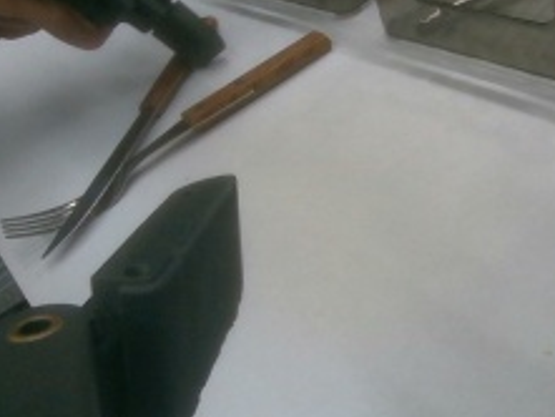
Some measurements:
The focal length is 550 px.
**Question:** What's the camera's distance to the surface at (x=290, y=157) (mm)? Answer in JSON.
**Answer:** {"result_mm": 276}

**Question:** Depth reading at the surface at (x=269, y=18) (mm)? Answer in JSON.
**Answer:** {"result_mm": 378}

**Question:** At what distance from the camera does the surface at (x=400, y=370) appear (mm)? Answer in JSON.
**Answer:** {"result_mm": 185}

**Question:** Need depth of the surface at (x=490, y=209) from the camera. (in mm) Answer in JSON.
**Answer:** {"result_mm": 211}

**Question:** What depth does the camera see the surface at (x=342, y=270) at (mm)? Answer in JSON.
**Answer:** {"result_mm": 220}

**Question:** The surface at (x=543, y=162) is how far from the camera (mm)? Answer in JSON.
**Answer:** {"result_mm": 216}

**Question:** From where this photo was taken, how far away is the surface at (x=420, y=151) (mm)? Answer in JSON.
**Answer:** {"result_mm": 246}

